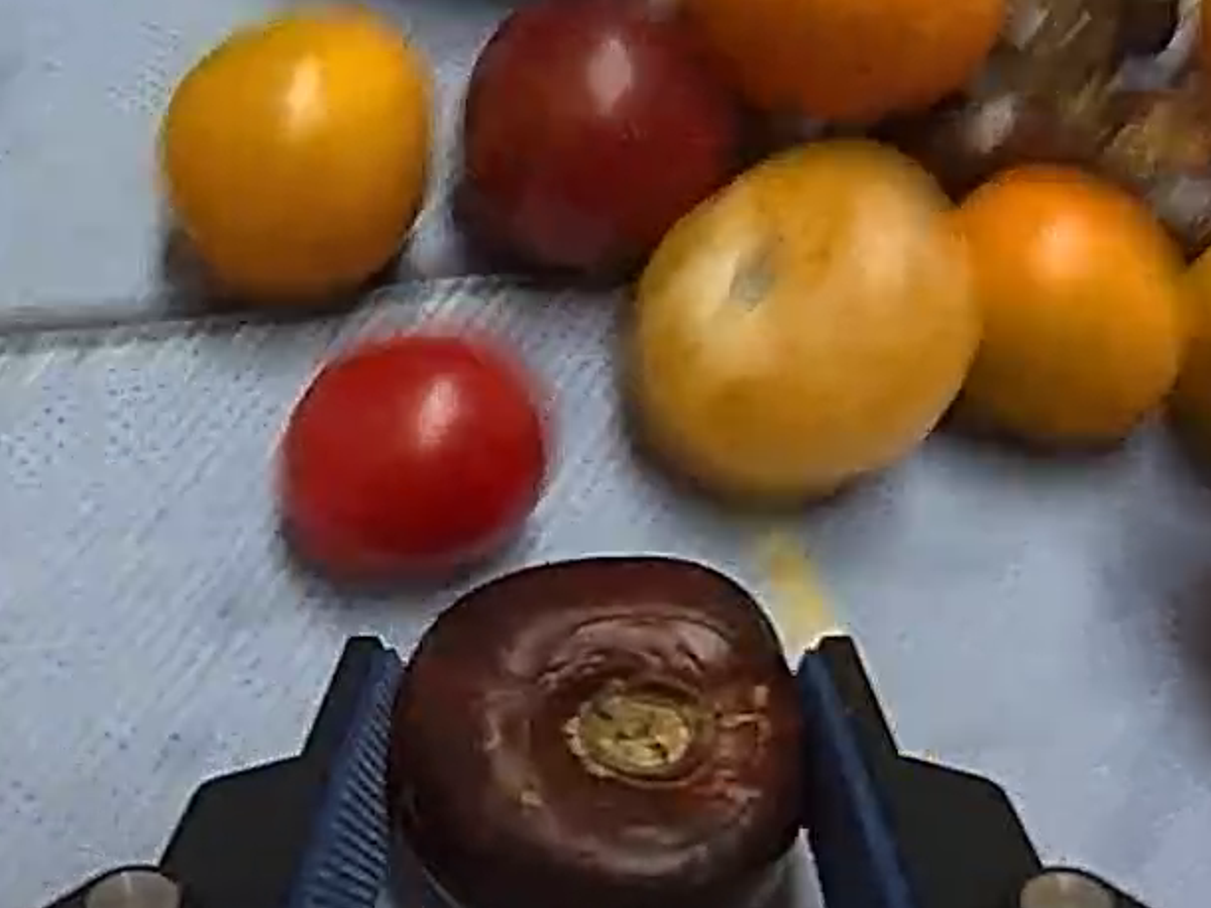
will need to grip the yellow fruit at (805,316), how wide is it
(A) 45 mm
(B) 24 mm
A

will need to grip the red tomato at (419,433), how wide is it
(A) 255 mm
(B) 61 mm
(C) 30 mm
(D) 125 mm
C

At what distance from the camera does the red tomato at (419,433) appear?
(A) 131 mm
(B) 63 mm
A

